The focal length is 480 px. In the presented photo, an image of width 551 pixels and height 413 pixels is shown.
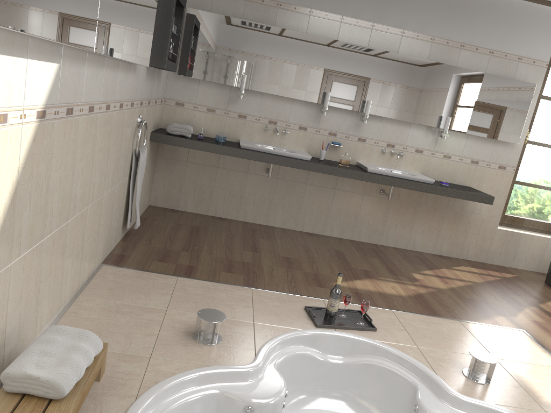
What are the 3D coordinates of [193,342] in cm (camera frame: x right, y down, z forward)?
(-41, 69, 241)

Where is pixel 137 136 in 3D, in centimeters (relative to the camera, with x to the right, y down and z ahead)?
(-100, -50, 344)

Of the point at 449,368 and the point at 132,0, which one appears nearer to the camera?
the point at 132,0

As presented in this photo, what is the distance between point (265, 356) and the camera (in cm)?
239

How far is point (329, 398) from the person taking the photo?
278 cm

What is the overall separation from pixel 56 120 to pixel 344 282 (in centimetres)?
246

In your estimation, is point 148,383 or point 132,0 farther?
point 132,0

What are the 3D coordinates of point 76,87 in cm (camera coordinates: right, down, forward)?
(-87, -52, 209)

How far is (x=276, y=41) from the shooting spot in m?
4.42

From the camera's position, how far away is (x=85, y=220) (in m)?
2.60

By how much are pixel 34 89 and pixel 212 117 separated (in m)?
3.00

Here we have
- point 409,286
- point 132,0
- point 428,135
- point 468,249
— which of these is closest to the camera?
point 132,0

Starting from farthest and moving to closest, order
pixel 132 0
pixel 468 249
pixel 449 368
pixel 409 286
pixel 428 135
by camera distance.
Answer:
pixel 468 249 > pixel 428 135 > pixel 409 286 > pixel 449 368 > pixel 132 0

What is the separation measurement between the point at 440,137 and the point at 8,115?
417 cm

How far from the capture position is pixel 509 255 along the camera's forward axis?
17.0ft

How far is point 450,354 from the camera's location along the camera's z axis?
9.35 feet

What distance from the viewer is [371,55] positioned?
451 centimetres

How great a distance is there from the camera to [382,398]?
2705mm

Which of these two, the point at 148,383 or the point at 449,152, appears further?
the point at 449,152

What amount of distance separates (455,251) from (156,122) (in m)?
3.35

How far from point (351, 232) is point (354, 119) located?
1164 mm

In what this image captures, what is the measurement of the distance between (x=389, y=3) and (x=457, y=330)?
3.04 m

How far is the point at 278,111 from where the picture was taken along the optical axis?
4.65 meters
